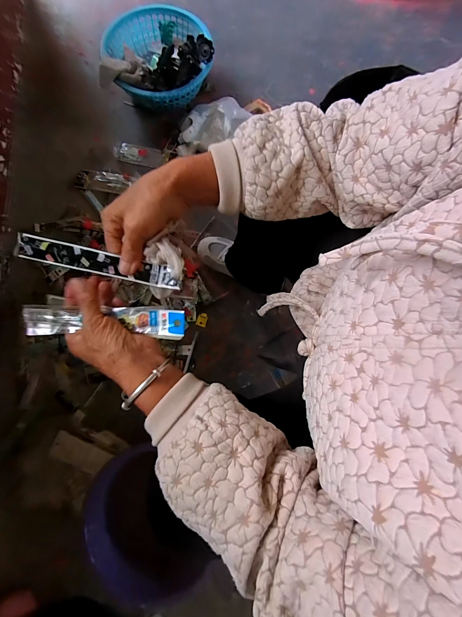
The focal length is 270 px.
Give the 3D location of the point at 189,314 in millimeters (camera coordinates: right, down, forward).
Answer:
(-118, 15, 756)

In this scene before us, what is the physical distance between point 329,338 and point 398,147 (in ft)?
0.52

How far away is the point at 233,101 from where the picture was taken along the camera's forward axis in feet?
2.75

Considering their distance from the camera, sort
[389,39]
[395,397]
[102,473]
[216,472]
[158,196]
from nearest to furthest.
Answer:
[395,397], [216,472], [158,196], [102,473], [389,39]

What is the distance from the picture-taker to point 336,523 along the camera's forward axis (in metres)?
0.20

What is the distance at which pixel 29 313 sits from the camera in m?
0.28

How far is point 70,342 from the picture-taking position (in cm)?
27.7

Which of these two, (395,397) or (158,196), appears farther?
(158,196)

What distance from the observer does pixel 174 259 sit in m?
0.27

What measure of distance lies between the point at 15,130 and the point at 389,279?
1.13 meters

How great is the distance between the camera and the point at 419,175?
21.0 cm

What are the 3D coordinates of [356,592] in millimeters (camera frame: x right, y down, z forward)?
(69, 158, 164)

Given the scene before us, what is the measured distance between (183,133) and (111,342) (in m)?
0.78

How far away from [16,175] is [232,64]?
783mm

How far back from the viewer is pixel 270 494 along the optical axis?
22.9 centimetres

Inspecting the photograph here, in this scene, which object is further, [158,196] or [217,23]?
[217,23]

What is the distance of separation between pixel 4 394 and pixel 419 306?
0.93 meters

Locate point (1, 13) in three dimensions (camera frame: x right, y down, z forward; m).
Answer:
(-0.704, -0.901, 0.751)

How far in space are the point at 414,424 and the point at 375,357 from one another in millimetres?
44

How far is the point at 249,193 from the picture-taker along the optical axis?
0.905 feet

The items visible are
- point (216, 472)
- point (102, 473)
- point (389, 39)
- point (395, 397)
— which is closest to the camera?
point (395, 397)

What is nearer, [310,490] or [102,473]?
[310,490]

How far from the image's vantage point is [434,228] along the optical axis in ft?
0.44
